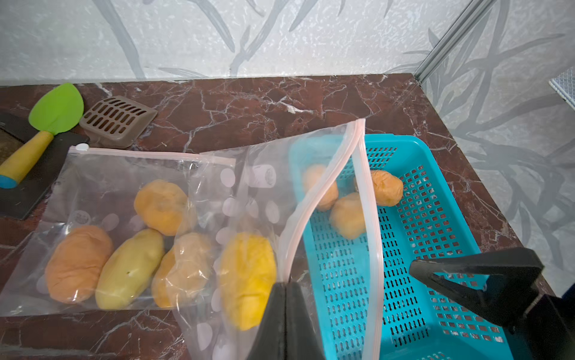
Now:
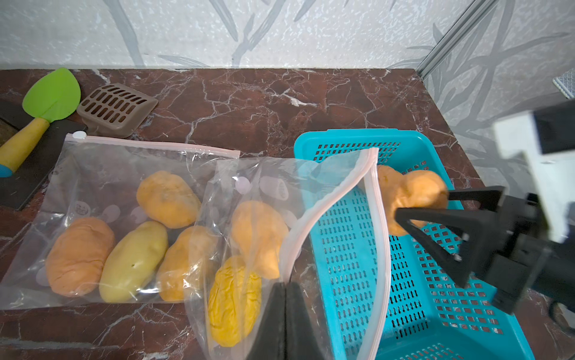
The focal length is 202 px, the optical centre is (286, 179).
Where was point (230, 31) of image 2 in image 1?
[226, 42]
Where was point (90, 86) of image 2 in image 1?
[93, 99]
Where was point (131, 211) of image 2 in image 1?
[129, 220]
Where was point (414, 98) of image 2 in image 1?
[411, 102]
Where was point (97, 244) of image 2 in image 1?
[95, 251]
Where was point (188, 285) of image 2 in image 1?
[183, 292]
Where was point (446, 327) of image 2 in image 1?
[446, 335]
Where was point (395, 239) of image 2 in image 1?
[393, 244]
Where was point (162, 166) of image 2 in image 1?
[160, 175]
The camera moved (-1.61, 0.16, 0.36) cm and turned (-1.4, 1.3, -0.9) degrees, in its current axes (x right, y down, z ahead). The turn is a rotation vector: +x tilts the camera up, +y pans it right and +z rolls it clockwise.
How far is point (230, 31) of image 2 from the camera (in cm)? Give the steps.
Match in image 1: (226, 42)
Lens distortion: small, but non-square pixels can throw off triangulation
Estimated depth ≈ 42.9 cm
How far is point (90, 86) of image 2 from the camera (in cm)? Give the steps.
Match in image 1: (93, 99)
Lens distortion: small, but non-square pixels can throw off triangulation
Estimated depth ≈ 37.4 cm
